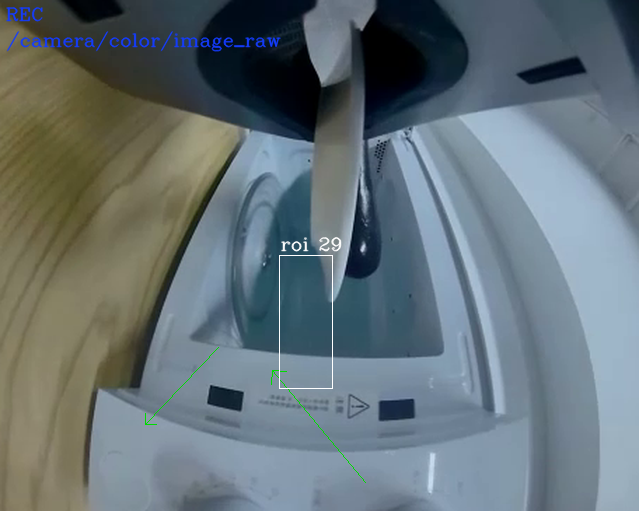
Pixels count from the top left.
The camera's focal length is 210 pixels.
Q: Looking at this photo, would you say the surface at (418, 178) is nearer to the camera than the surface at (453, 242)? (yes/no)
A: No
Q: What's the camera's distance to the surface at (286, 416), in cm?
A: 10.4 cm
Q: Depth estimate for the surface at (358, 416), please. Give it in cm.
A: 10.5 cm
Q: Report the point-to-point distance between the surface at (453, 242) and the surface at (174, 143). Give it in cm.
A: 27.0 cm
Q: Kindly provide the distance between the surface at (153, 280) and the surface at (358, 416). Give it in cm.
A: 18.3 cm
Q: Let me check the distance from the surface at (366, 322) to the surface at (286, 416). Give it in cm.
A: 27.8 cm
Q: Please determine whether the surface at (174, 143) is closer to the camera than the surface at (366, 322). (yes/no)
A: Yes
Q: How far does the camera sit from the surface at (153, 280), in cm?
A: 15.3 cm
